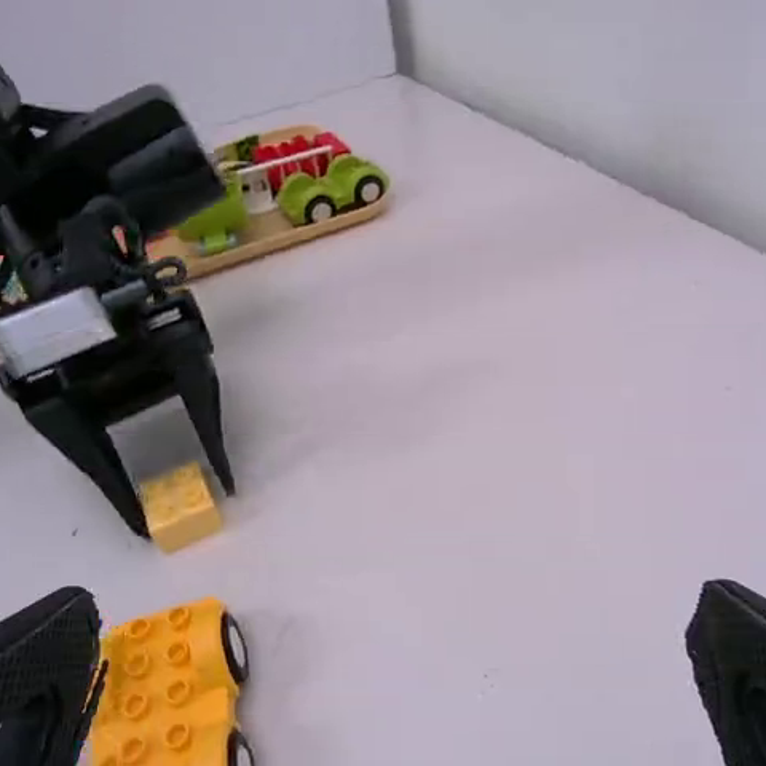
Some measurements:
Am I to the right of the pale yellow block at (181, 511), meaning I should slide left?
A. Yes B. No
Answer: A.
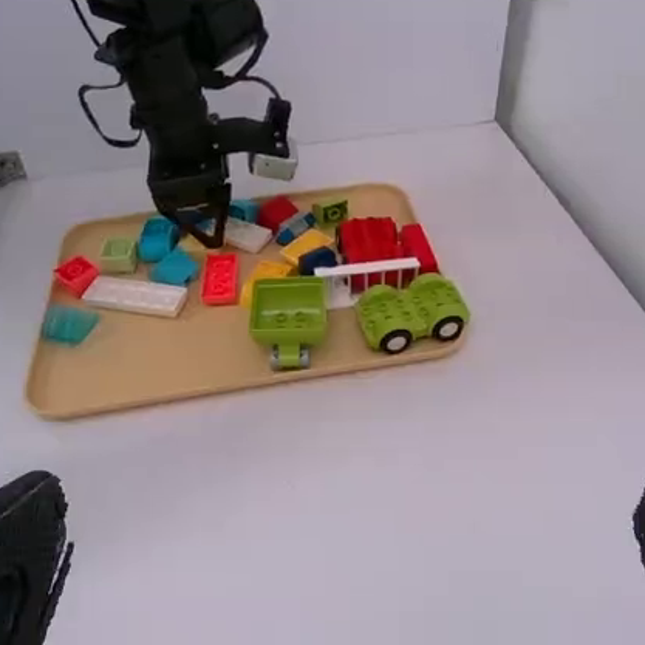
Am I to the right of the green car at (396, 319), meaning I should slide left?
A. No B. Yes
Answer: A.
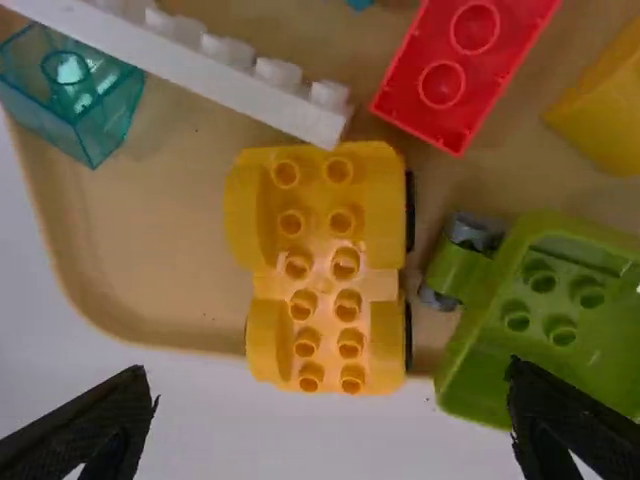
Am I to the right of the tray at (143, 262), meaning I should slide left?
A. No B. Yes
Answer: B.
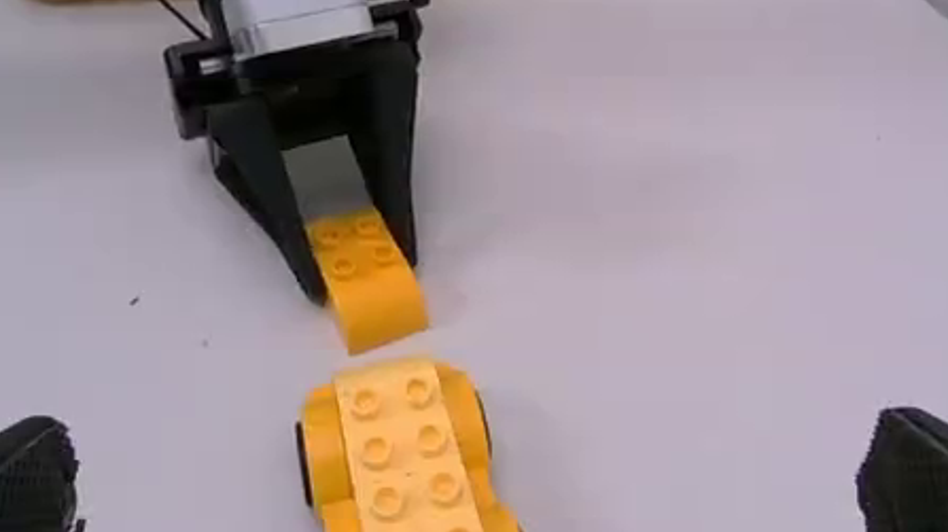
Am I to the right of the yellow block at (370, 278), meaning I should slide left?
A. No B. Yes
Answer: B.
